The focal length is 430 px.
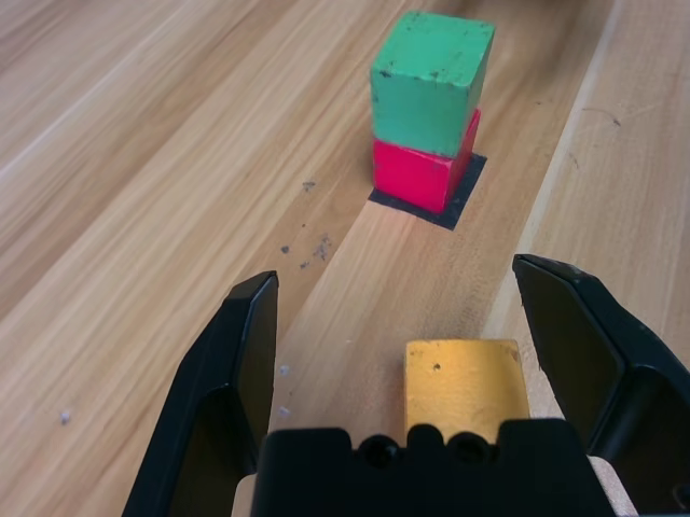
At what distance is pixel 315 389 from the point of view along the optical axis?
0.19 m

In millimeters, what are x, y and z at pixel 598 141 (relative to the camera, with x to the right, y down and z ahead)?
(142, -65, 237)

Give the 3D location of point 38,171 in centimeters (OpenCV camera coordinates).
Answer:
(-19.3, -5.4, 26.4)

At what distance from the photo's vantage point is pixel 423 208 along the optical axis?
226mm

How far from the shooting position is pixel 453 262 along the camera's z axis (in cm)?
20.9

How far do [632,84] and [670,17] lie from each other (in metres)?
0.07

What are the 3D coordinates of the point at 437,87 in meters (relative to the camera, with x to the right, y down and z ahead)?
(0.034, -0.065, 0.161)

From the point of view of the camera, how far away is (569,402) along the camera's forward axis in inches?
3.61

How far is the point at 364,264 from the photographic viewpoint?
0.21 metres

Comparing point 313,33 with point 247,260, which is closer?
point 247,260

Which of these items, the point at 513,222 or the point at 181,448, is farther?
the point at 513,222

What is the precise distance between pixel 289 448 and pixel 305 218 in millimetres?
176

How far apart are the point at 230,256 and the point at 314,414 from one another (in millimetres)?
92

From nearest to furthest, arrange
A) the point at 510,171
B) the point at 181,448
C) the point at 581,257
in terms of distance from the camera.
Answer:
the point at 181,448
the point at 581,257
the point at 510,171

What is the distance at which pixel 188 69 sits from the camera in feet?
0.98

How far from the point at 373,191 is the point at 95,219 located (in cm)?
16.0

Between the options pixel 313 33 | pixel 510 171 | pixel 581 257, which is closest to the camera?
pixel 581 257

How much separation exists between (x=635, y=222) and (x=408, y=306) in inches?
4.81

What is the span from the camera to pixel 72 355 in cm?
20.2

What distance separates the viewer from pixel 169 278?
21.9 centimetres

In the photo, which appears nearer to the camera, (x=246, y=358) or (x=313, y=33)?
(x=246, y=358)

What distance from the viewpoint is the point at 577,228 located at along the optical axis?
21.2 centimetres
